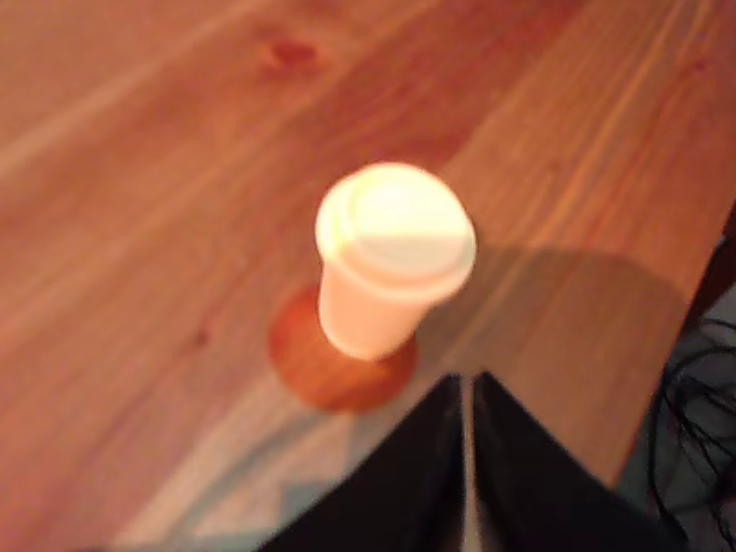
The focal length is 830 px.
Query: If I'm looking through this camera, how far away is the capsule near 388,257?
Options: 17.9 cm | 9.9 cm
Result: 17.9 cm
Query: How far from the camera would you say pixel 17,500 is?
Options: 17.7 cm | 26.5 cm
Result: 17.7 cm
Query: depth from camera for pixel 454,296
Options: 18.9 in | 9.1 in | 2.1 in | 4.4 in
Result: 9.1 in
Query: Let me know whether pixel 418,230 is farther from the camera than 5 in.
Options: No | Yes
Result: Yes
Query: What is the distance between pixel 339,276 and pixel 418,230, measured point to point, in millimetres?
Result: 20 mm.
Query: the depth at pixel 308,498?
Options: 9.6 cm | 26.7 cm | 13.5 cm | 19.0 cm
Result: 19.0 cm
